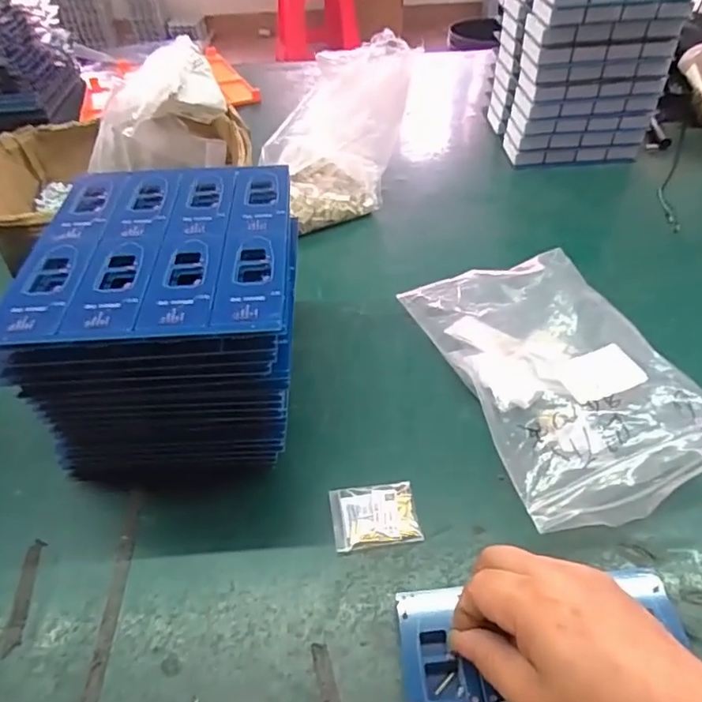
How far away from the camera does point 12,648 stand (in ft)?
1.123

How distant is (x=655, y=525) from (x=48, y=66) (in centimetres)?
96.3

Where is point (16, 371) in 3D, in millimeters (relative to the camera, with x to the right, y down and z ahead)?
(-193, 12, 324)

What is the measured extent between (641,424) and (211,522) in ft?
0.973

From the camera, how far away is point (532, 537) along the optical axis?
1.244 feet

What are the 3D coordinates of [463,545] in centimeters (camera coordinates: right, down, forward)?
(7.6, 13.1, 37.8)

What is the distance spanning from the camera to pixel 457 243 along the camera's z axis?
2.068 ft

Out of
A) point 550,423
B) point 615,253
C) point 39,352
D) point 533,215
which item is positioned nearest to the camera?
point 39,352

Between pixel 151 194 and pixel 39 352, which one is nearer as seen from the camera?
pixel 39 352

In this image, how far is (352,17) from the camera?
100.25 inches

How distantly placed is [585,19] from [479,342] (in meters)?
0.398

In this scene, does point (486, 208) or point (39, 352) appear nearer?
point (39, 352)

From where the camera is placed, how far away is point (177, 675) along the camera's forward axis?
1.083 ft

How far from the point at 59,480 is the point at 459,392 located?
322 millimetres

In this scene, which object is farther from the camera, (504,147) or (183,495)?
(504,147)

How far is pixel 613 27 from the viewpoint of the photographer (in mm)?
621

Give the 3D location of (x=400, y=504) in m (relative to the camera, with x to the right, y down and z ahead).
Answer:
(0.035, 0.109, 0.397)

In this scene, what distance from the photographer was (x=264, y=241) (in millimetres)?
363

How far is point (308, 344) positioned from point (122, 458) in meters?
0.182

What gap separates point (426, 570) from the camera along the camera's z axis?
0.368m

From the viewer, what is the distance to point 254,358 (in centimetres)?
32.7

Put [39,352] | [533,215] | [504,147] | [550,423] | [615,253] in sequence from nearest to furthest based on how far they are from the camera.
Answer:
[39,352] → [550,423] → [615,253] → [533,215] → [504,147]

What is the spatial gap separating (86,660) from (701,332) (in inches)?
21.04
